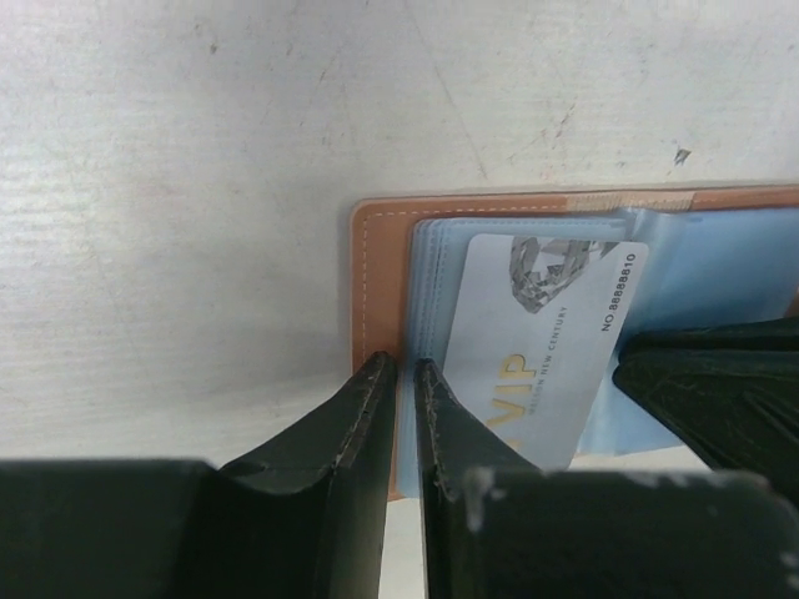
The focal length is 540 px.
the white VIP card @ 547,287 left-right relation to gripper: right
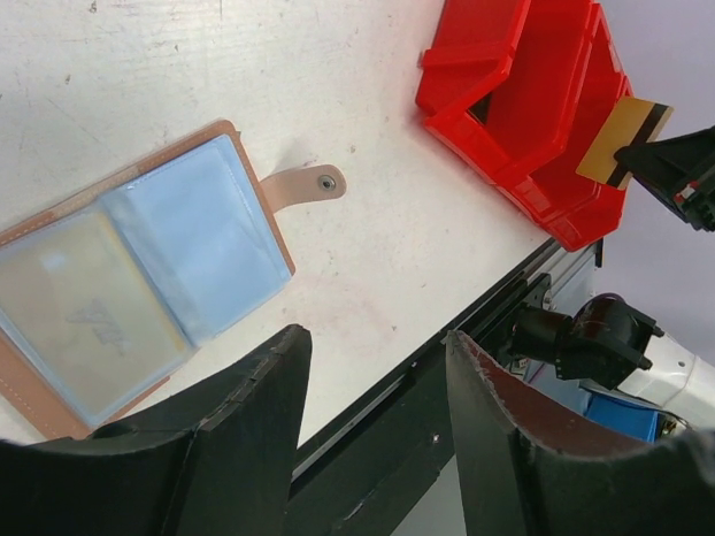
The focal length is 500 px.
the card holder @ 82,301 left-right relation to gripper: left
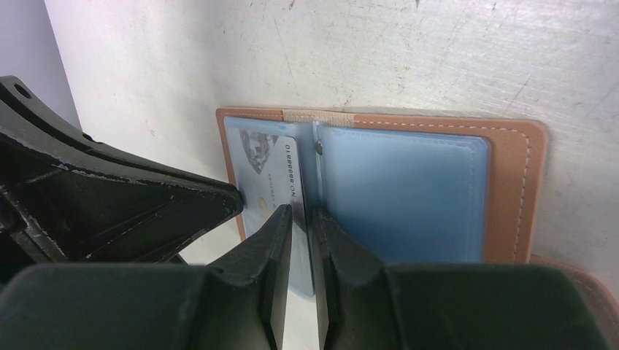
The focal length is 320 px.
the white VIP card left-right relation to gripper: left
